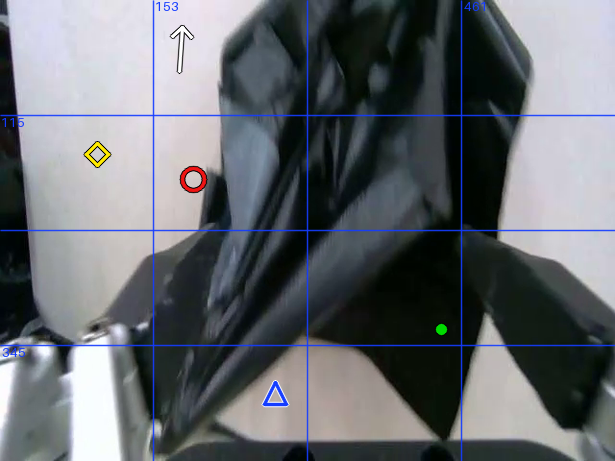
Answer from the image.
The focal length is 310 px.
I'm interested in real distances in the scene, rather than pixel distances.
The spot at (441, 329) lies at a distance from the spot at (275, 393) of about 23.0 centimetres.
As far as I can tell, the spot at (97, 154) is 48.1 centimetres from the camera.
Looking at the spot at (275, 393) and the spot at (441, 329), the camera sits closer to the spot at (441, 329).
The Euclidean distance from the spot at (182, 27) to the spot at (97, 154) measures 21.2 centimetres.
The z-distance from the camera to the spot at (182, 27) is 39.8 centimetres.
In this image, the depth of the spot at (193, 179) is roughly 42.7 centimetres.
